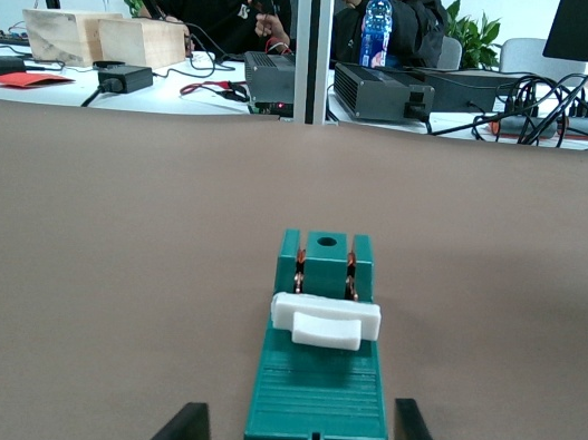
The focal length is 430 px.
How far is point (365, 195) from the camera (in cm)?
36.8
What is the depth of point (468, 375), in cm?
18.9
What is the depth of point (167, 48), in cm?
94.8
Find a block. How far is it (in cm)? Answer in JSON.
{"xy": [136, 42], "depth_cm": 86.1}
